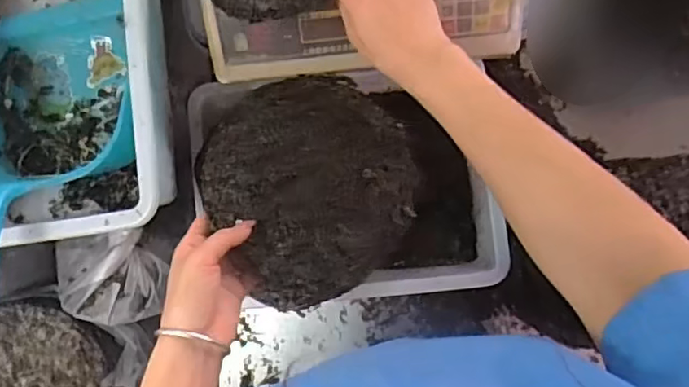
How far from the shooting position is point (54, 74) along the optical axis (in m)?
0.674

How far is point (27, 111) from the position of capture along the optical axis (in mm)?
685

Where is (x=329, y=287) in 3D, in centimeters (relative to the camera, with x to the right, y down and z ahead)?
(-1.4, 8.3, 53.5)

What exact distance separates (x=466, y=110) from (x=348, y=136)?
130mm

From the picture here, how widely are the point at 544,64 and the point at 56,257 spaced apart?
2.258 feet

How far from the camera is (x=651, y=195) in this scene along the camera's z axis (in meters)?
0.605

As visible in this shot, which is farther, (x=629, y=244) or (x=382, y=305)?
(x=382, y=305)

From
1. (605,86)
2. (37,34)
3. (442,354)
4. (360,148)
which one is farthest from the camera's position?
(605,86)

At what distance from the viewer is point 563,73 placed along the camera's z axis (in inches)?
32.07

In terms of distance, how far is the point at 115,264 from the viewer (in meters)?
0.672

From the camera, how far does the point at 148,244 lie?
680mm

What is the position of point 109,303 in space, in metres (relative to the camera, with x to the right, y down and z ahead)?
(-0.273, 0.128, 0.680)

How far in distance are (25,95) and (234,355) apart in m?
0.428

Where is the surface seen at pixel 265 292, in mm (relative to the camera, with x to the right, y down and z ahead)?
(-89, 111, 666)

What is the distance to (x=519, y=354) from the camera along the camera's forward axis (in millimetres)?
383

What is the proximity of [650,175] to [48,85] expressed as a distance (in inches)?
25.77

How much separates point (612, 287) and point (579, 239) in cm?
3.5

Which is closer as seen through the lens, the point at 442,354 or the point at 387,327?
the point at 442,354

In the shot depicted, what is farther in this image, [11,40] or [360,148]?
[11,40]

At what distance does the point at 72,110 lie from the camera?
669 millimetres

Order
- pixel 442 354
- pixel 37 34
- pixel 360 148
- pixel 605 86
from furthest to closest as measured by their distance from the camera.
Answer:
pixel 605 86 > pixel 37 34 > pixel 360 148 > pixel 442 354

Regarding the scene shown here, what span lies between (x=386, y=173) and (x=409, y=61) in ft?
0.389

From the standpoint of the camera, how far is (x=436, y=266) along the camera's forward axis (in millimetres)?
773
